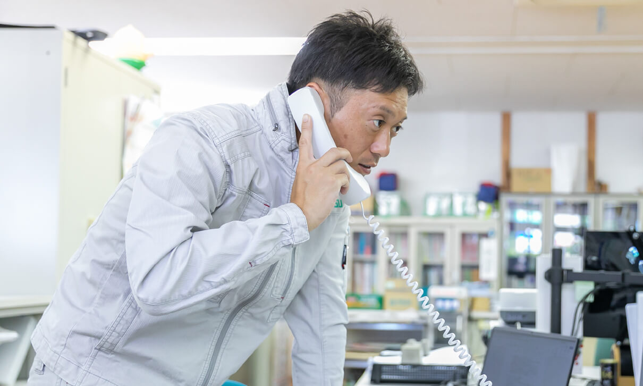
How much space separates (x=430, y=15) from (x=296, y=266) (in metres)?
3.59

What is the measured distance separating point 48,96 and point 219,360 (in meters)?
1.65

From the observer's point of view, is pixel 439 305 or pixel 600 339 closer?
pixel 600 339

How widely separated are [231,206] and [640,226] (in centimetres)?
706

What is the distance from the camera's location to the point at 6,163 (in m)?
2.36

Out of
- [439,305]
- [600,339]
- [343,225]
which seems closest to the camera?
[343,225]

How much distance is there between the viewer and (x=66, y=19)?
4688mm

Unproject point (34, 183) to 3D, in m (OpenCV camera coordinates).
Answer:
(-1.12, -0.04, 2.34)

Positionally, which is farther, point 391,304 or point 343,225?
point 391,304

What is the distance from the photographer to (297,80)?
118cm

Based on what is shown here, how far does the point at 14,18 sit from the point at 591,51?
15.3 ft

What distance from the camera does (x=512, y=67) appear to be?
561 cm

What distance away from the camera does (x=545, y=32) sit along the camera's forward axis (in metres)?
4.66

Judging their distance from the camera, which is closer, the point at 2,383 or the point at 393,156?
the point at 2,383

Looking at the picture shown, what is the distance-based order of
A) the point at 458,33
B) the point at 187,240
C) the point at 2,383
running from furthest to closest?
the point at 458,33 > the point at 2,383 > the point at 187,240

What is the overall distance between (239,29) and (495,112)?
13.5ft

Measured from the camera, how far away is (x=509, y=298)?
2.55 meters

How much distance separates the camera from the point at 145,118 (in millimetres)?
2969

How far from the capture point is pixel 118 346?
104 cm

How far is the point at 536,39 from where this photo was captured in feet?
15.8

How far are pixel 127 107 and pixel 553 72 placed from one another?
4.30 m

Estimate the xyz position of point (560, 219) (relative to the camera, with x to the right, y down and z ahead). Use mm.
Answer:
(2844, 320, 7184)

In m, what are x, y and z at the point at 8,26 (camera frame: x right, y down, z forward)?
(-1.25, -0.67, 2.41)
